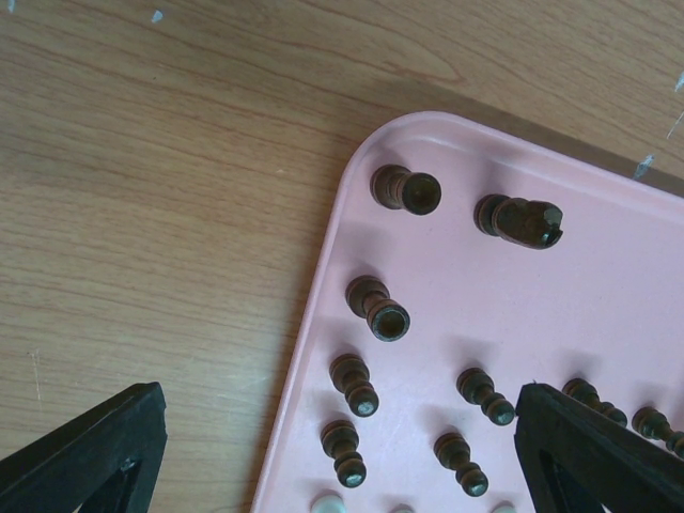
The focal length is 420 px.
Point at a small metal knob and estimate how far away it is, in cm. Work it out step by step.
Position in the image: (526, 223)
Edges: (515, 243), (522, 199)
Size in the image = sqrt((522 - 515)^2 + (243 - 199)^2) = 45 px
Physical size: about 1.6 cm
Distance from the camera = focal length * physical size / size in the image = 420 * 1.6 / 45 = 14.9 cm
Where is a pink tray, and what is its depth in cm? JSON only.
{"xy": [588, 307], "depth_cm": 19.7}
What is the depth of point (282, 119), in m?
0.149
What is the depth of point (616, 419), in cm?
18.3
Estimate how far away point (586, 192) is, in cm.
17.9
